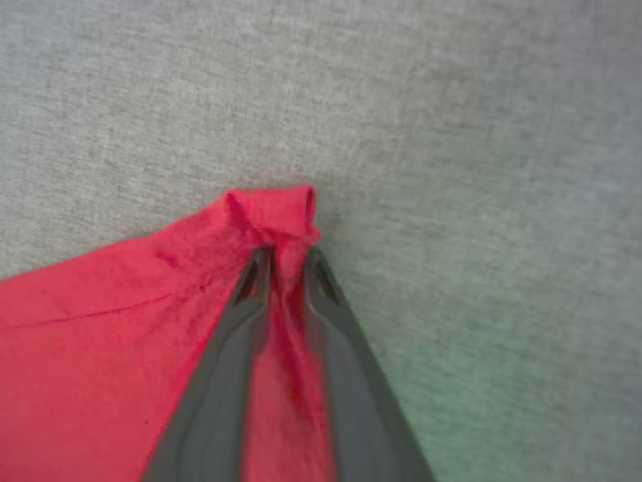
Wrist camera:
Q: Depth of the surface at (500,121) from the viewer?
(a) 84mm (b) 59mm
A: (a)
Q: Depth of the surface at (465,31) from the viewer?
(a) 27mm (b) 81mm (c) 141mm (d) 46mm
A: (b)
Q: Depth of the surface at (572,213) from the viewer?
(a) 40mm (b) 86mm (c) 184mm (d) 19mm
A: (b)
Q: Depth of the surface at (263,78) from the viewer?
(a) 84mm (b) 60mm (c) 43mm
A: (a)
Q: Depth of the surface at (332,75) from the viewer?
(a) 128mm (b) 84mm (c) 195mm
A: (b)
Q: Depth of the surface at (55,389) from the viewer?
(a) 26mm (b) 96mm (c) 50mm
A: (b)
